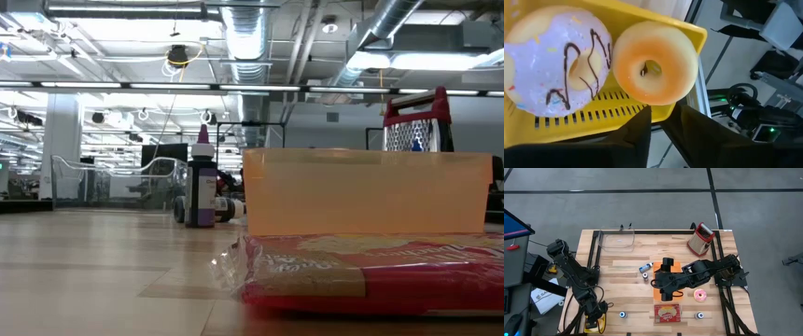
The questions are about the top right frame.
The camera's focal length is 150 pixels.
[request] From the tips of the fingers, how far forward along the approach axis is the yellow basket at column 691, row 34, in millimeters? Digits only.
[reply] 52
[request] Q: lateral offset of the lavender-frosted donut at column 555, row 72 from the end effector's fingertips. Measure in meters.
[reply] 0.074 to the left
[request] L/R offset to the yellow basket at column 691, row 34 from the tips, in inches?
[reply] 1.0 to the right
